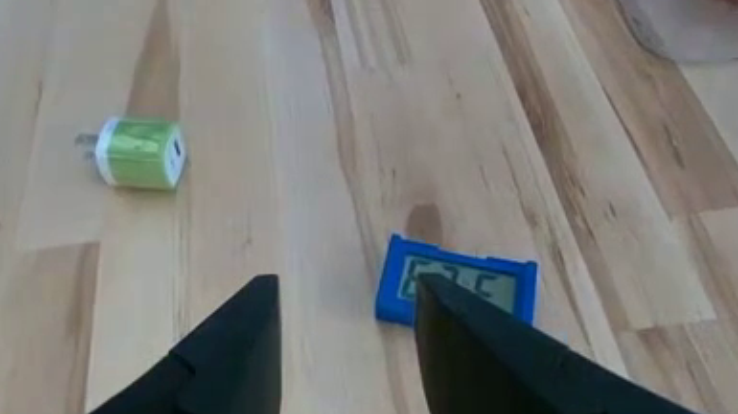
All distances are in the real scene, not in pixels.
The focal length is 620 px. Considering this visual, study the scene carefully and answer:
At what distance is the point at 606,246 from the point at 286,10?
22.6 cm

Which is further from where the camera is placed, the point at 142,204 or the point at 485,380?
the point at 142,204

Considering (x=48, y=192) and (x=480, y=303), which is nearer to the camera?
(x=480, y=303)

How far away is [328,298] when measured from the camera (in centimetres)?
27.6

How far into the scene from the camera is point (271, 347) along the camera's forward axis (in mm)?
83

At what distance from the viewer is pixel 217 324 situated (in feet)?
0.267

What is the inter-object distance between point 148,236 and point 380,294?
0.117 metres

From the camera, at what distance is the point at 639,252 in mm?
289

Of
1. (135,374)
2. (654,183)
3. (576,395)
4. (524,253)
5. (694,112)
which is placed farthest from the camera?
(694,112)

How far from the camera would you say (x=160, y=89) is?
1.121 ft

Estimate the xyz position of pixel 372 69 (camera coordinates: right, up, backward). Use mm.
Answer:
(1, 77, -349)

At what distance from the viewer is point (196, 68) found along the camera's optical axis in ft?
1.151

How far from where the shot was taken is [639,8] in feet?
1.219

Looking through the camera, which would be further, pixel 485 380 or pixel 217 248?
pixel 217 248

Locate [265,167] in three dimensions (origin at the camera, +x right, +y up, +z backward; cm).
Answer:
(-5.3, 2.0, -31.2)

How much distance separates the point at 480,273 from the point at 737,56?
201mm

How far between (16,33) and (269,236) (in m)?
0.230

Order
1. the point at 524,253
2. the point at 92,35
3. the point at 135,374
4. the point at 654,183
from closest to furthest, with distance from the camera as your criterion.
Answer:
the point at 135,374
the point at 524,253
the point at 654,183
the point at 92,35

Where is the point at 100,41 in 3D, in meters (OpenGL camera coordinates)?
(-0.166, 0.102, -0.363)

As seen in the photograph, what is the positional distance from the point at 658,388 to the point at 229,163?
21.4 cm

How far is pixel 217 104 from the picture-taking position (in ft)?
1.101

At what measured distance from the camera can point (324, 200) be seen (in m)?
0.303

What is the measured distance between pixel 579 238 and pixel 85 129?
10.22 inches
